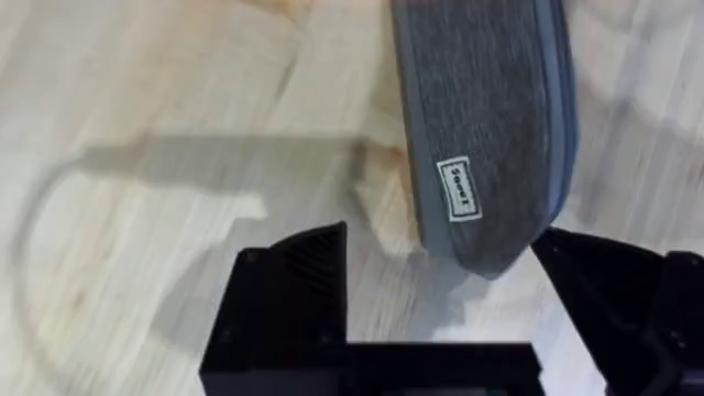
Say whether point x=370, y=272 is located less than 50 cm from the camera that shot this.
yes
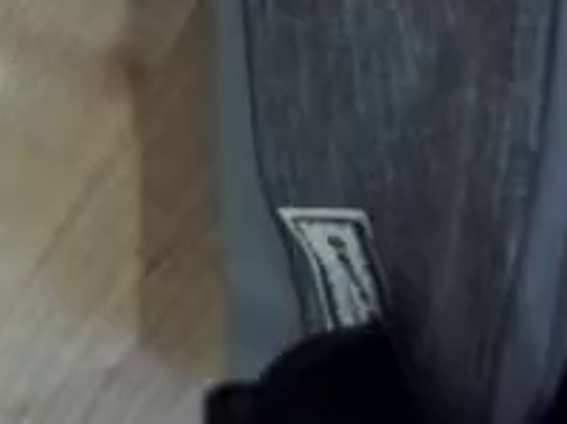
Say whether point x=306, y=311 is located less than 10 cm from the camera that shot this.
no
